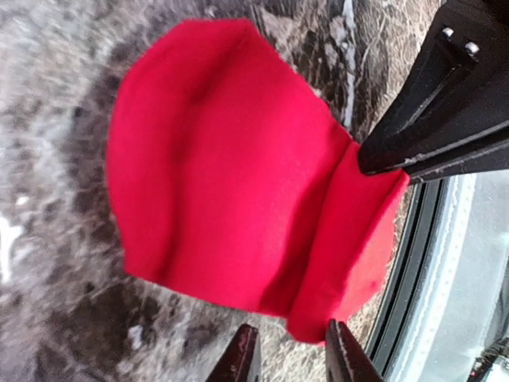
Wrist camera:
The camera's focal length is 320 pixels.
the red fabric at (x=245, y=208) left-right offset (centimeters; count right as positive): -1.4
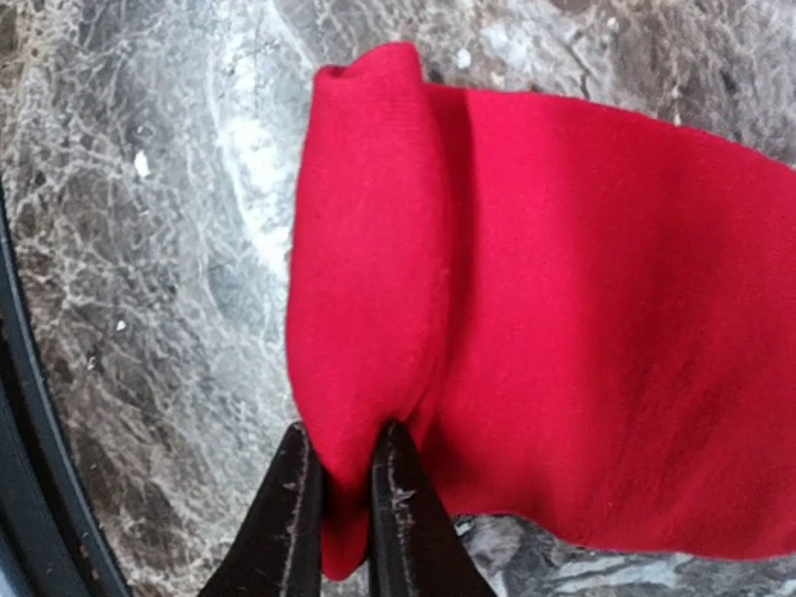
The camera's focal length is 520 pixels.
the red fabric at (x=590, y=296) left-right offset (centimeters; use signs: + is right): +3.9
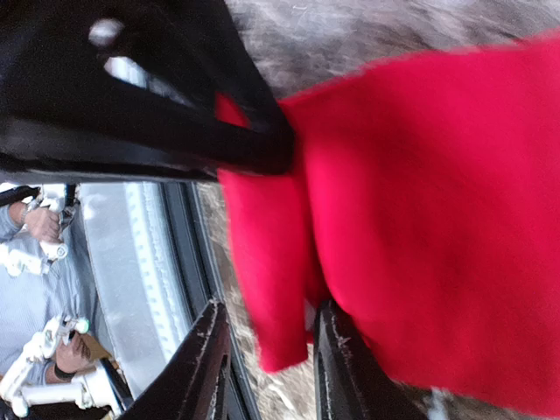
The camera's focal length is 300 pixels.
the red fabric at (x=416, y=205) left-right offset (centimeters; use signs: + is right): +3.2
